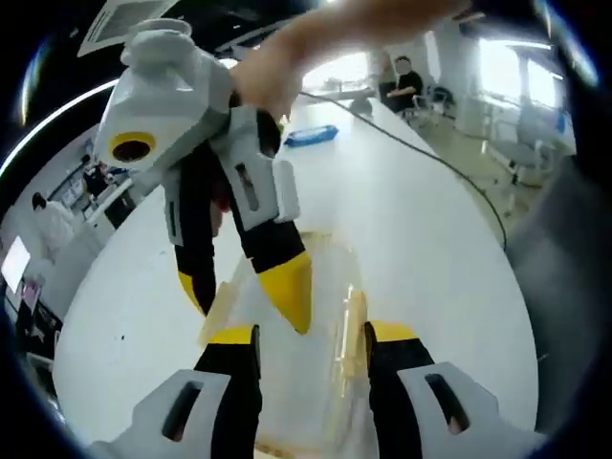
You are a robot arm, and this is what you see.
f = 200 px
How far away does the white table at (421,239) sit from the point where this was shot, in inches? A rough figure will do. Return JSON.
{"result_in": 9}

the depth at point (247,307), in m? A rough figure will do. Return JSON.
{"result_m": 0.22}

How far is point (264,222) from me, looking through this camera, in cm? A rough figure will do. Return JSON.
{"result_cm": 10}

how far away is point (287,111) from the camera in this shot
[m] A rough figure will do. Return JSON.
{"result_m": 0.14}

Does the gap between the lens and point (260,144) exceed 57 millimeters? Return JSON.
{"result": true}

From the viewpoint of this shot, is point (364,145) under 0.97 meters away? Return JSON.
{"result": true}

